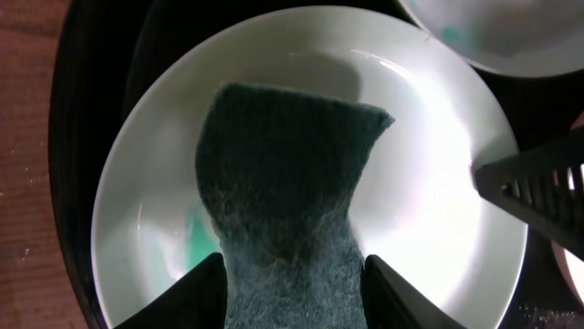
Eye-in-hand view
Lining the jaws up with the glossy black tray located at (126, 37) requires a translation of 6 centimeters left and 7 centimeters up.
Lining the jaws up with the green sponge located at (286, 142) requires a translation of 0 centimeters left and 3 centimeters up.
